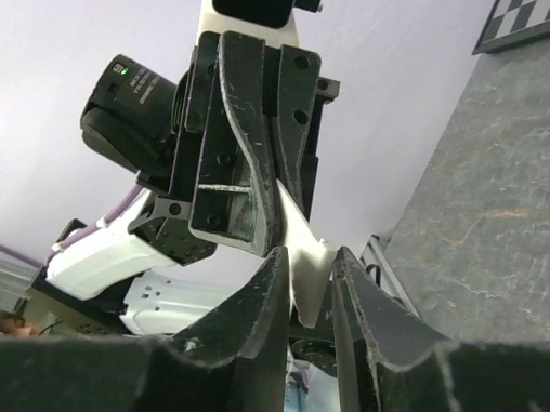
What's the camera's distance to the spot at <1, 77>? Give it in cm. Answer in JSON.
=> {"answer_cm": 73.7}
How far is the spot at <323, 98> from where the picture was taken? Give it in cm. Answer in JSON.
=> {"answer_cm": 25.2}
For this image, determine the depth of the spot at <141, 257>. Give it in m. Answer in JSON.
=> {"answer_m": 0.416}
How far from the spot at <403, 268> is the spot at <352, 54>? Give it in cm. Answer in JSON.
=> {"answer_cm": 34.0}
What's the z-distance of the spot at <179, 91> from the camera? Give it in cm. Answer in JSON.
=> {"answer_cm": 29.1}
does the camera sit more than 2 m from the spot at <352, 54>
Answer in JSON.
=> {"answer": false}
